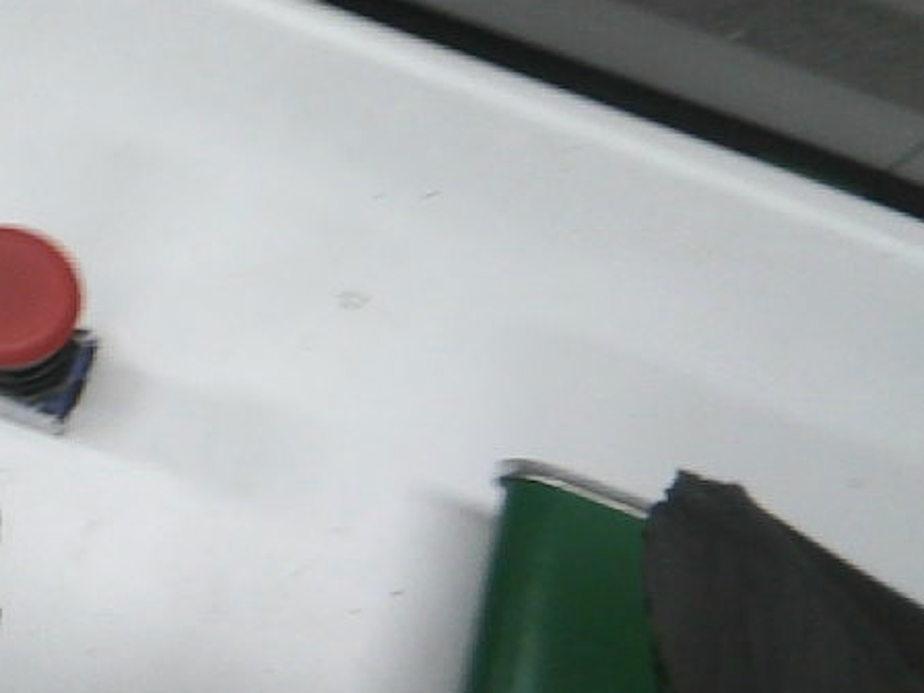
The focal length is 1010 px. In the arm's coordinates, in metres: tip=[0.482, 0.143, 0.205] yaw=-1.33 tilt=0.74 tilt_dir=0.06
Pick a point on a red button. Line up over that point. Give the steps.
Red button: pixel (1, 287)
Where the gripper would land: (192, 670)
Offset right in the image: about -0.059 m
Offset up in the image: about 0.086 m
Image right, in the arm's axes = (cos(yaw), sin(yaw)) = (cos(-1.33), sin(-1.33)) = (0.238, -0.971)
Image up, in the arm's axes = (-sin(yaw), cos(yaw)) = (0.971, 0.238)
Move = offset right * image right + offset up * image up = -0.059 * (0.238, -0.971) + 0.086 * (0.971, 0.238) = (0.069, 0.078) m
New position = tip + move = (0.482, 0.143) + (0.069, 0.078) = (0.551, 0.221) m
Distance to move = sqrt(0.069^2 + 0.078^2) = 0.104 m
Lined up before moving (within 0.02 m)? 0.104 >= 0.02, so no
